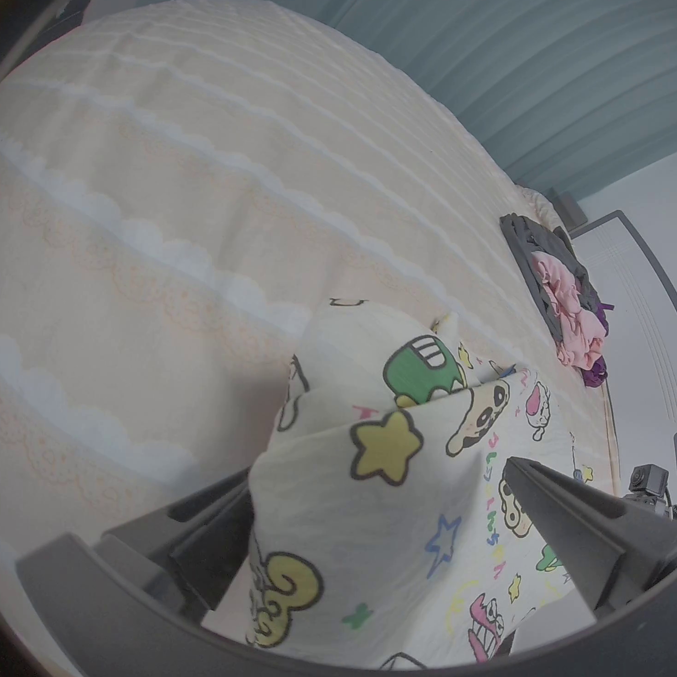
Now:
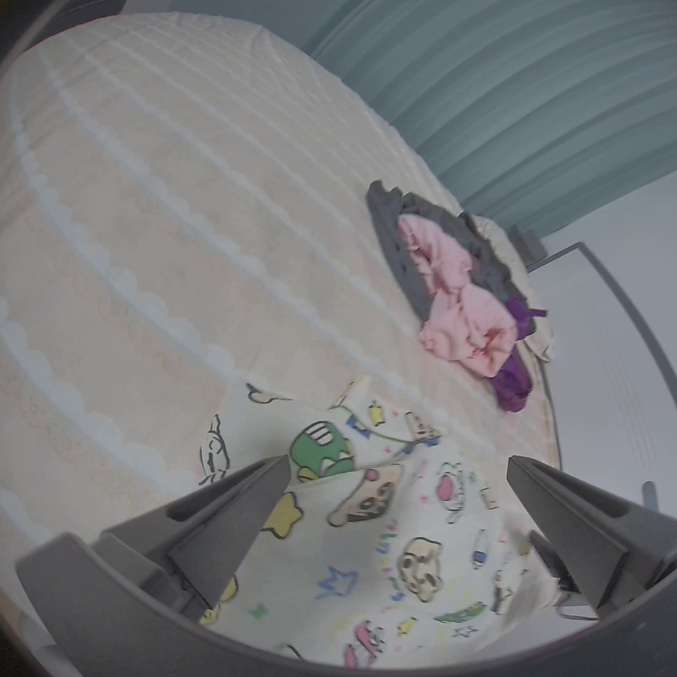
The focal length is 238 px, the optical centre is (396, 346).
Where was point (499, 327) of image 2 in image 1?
[598, 337]
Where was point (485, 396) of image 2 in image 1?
[580, 381]
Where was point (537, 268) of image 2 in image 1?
[580, 234]
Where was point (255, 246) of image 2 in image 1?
[514, 338]
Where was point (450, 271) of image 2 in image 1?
[570, 300]
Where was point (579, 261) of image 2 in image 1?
[619, 230]
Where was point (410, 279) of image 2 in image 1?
[549, 312]
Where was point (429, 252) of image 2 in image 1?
[556, 285]
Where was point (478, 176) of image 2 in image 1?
[518, 144]
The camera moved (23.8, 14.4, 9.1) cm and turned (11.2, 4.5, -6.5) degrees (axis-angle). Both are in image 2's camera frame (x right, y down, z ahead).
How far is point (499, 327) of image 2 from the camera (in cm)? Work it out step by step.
In image 1: (598, 337)
Lens distortion: too large to triangulate
Depth ≈ 35.6 cm
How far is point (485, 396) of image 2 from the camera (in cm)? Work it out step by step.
In image 1: (580, 381)
Lens distortion: too large to triangulate
Depth ≈ 40.3 cm
